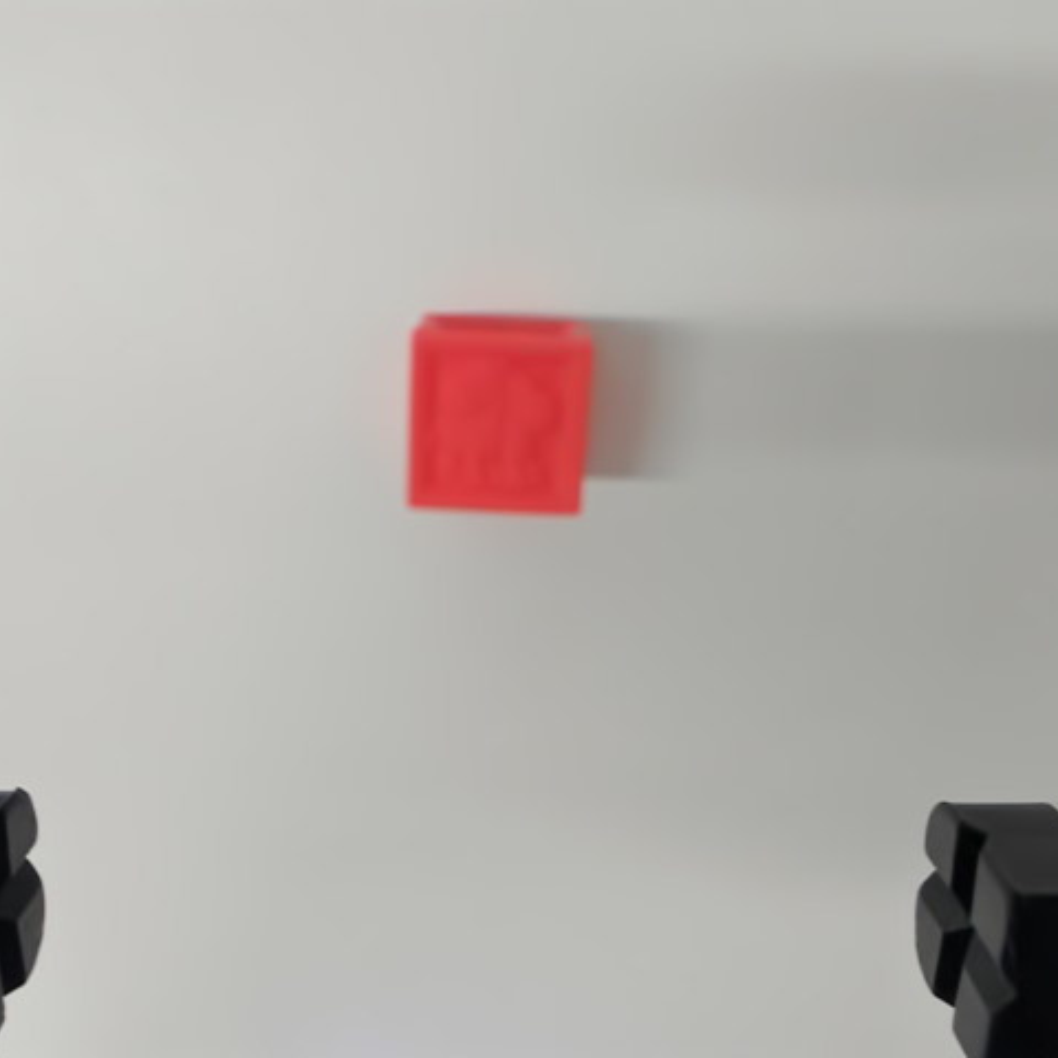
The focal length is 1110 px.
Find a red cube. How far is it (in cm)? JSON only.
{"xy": [497, 380], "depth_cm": 32.8}
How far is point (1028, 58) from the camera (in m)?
0.35
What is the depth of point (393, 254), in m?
0.37
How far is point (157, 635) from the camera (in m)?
0.41
